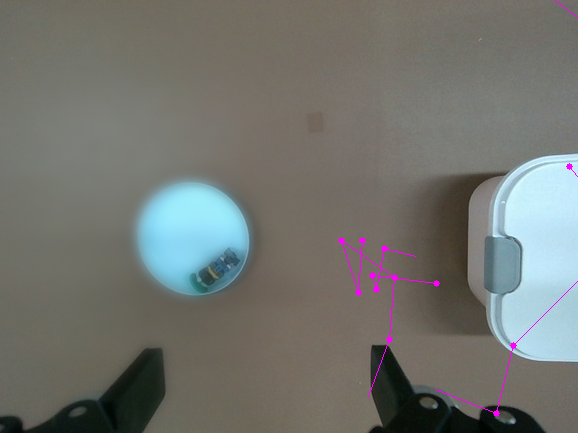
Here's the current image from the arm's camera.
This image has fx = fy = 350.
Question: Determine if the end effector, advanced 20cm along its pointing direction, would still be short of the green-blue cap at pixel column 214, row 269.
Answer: Yes.

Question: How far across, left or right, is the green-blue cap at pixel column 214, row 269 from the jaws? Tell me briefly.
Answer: 11.0cm left or so.

